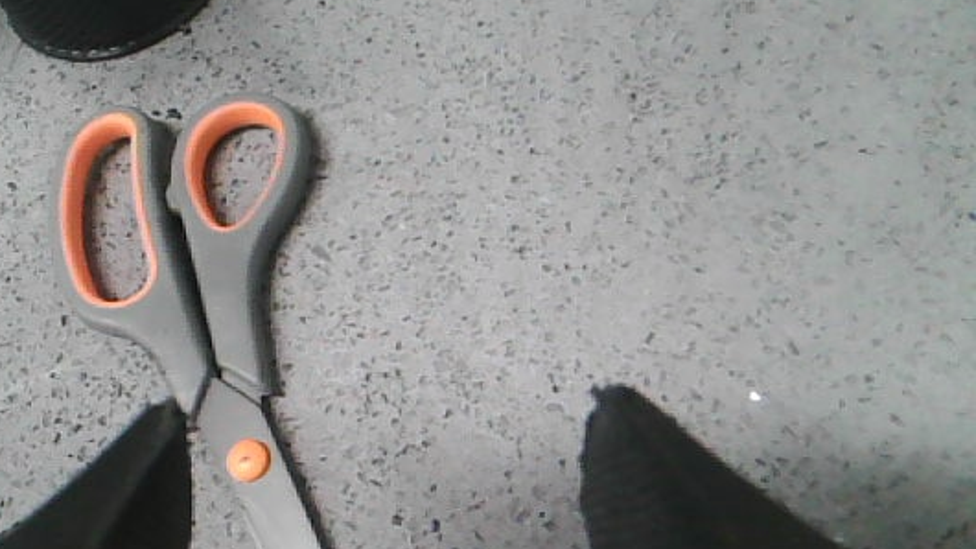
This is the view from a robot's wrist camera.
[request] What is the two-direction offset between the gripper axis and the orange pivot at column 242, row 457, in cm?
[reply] 3.6 cm to the left, 6.0 cm down
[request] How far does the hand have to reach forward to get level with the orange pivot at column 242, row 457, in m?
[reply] 0.086 m
